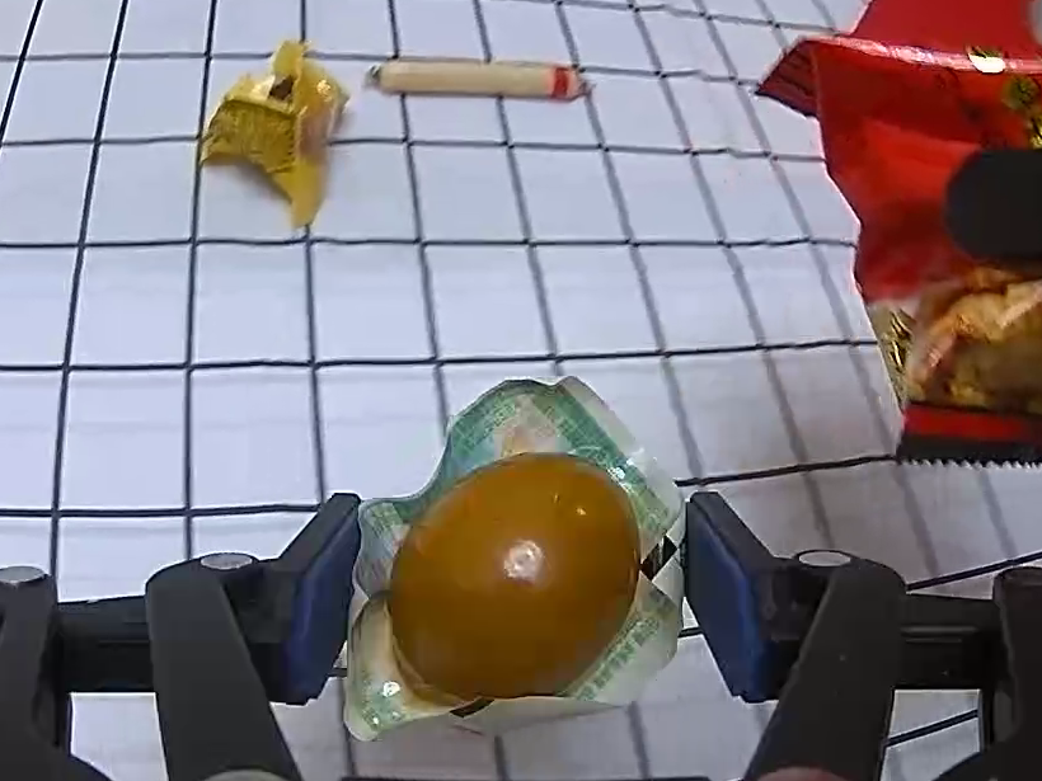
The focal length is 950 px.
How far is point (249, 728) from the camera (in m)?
0.068
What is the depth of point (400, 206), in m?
0.332
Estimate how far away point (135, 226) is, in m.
0.301
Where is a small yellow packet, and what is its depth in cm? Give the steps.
Location: (277, 120)
Edge pixels: (230, 87), (325, 152)
Apparent span = √((325 - 230)² + (152 - 87)²) = 115 px
Real span ≈ 3.9 cm
Depth = focal length × real span / apparent span = 950 × 3.9 / 115 = 32.2 cm
